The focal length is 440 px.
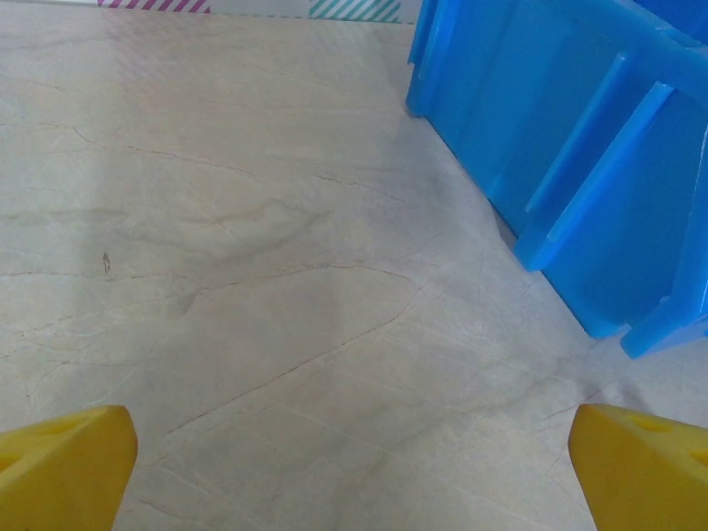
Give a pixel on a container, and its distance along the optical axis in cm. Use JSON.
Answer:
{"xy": [575, 166], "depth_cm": 17.6}

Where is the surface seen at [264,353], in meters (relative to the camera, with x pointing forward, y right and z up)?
(0.169, -0.032, -0.034)

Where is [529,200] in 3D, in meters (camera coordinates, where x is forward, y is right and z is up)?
(0.200, 0.084, 0.031)

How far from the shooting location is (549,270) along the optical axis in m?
0.212

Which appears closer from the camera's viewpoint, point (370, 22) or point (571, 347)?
point (571, 347)

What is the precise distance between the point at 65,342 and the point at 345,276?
11.4 centimetres

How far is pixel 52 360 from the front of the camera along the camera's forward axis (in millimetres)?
155

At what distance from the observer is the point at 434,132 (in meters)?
0.286

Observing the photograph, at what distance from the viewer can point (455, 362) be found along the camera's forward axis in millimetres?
178

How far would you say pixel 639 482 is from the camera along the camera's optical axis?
72mm

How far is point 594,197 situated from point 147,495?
0.194 metres

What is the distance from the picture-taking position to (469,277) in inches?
8.25

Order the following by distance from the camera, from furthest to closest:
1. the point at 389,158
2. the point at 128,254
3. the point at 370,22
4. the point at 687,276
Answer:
the point at 370,22
the point at 389,158
the point at 128,254
the point at 687,276

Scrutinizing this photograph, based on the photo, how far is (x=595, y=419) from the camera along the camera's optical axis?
3.32 inches

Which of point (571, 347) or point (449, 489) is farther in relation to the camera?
point (571, 347)

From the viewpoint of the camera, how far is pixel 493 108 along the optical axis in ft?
0.737

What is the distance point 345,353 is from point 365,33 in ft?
0.994

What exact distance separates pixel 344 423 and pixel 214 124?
19.1 cm
